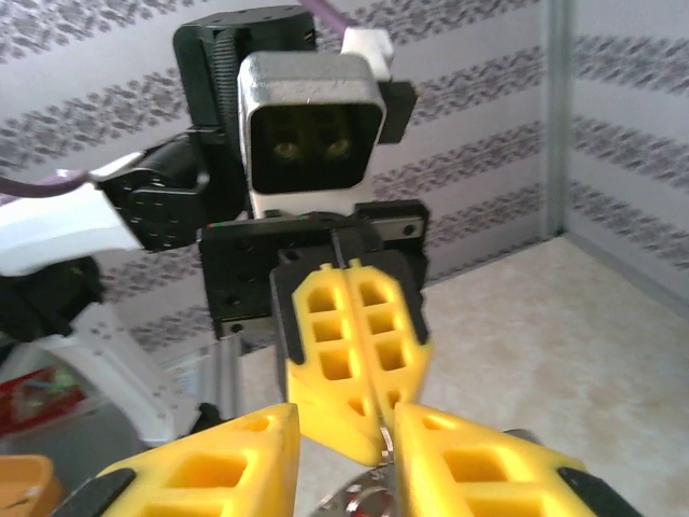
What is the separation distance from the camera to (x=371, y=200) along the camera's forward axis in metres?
0.20

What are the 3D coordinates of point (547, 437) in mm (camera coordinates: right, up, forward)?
(266, -229, 550)

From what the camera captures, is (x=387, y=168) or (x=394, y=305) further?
(x=387, y=168)

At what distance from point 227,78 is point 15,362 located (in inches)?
45.27

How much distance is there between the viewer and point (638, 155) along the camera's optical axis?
681 millimetres

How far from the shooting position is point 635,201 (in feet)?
2.37

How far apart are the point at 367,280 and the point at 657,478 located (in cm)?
53.4

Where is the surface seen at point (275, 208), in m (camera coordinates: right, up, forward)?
(-0.030, 0.023, 0.181)

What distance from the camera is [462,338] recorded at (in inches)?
28.64

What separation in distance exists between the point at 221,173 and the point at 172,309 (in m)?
0.64

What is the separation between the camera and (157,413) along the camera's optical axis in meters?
0.49

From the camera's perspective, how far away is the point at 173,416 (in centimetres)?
50.0

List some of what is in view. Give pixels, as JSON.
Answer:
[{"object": "keyring", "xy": [371, 499]}]

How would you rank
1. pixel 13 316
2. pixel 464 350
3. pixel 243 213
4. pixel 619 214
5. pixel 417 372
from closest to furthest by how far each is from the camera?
pixel 417 372
pixel 243 213
pixel 13 316
pixel 464 350
pixel 619 214

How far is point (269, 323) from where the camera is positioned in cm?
20.2

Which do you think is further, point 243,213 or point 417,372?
point 243,213

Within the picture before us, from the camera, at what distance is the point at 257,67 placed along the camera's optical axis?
125 millimetres

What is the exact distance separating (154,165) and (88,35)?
477 mm
